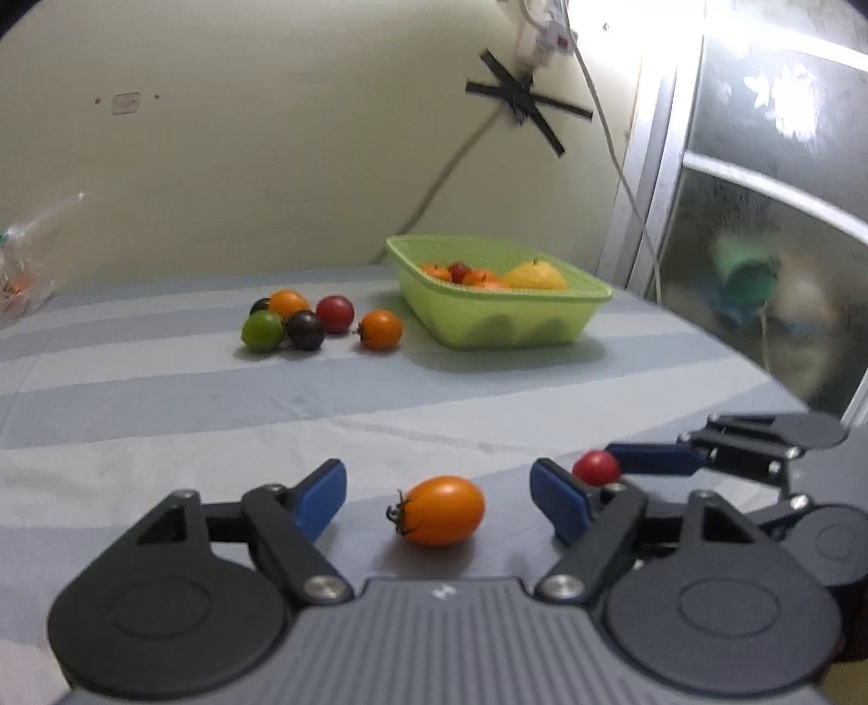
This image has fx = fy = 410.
Width-wise, the orange tomato at (x=441, y=510) comes in at 3.7 cm.
The range from the camera to the orange tomato at (x=441, y=510) is 14.6 cm.
Taking depth into account, the green basket at (x=499, y=320) and the orange tomato at (x=441, y=510) are 17.7 cm apart.
